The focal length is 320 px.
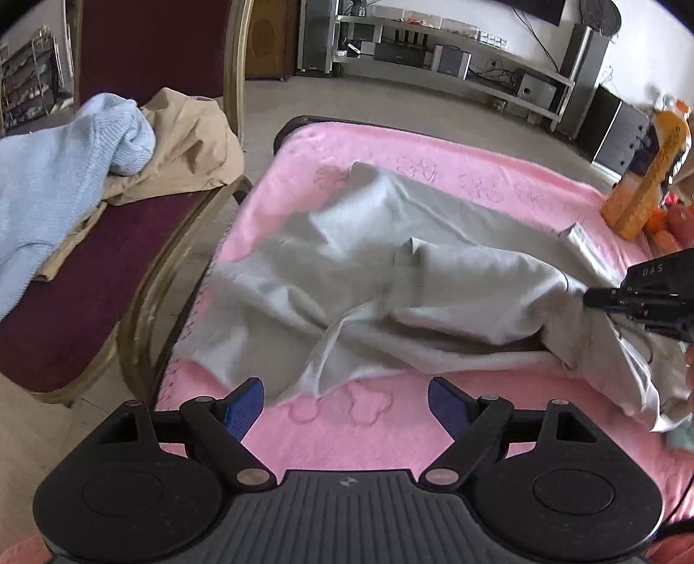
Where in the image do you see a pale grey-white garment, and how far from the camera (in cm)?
(391,277), 26.9 cm

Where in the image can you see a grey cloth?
(579, 237)

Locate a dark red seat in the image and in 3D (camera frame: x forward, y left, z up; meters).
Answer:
(86,277), at (0.192, 0.208, 0.023)

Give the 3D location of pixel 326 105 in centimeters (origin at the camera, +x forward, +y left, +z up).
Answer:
(144.7, 12.0, 105.2)

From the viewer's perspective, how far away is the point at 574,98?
57.70 inches

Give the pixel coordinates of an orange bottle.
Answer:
(650, 174)

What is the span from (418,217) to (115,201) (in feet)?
1.021

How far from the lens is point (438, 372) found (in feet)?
0.747

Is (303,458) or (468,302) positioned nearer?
(303,458)

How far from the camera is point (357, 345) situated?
0.231 m

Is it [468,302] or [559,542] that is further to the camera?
[468,302]

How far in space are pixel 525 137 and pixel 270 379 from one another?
2.127 m

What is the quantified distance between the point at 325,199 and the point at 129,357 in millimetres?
254

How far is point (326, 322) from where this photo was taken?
0.234m

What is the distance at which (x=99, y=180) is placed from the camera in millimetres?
189

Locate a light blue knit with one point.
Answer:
[57, 174]

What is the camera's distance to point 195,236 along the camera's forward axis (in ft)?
0.940

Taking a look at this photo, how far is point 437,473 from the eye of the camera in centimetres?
6.1

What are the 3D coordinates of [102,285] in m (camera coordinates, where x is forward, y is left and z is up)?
(0.198, 0.193, 0.016)

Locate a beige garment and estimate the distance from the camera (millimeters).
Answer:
(191, 143), 256 millimeters

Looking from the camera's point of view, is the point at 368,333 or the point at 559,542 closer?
the point at 559,542

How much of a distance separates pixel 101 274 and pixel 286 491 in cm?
24.2

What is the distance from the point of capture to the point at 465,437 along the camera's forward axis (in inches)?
2.94
